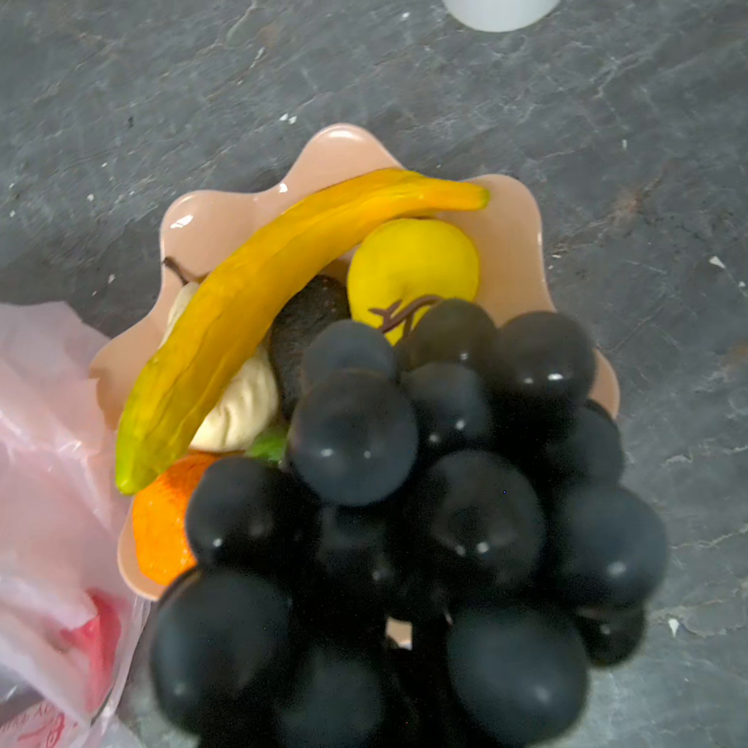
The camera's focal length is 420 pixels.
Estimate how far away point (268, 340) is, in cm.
22.4
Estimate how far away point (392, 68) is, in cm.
29.9
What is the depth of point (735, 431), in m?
0.23
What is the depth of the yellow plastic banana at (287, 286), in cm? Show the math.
Actual size: about 16.4 cm
Opposite edges: (118, 427), (423, 175)
Size in the image = sqrt((423 - 118)^2 + (427 - 175)^2) = 396 px
Depth = focal length * actual size / size in the image = 420 * 16.4 / 396 = 17.4 cm
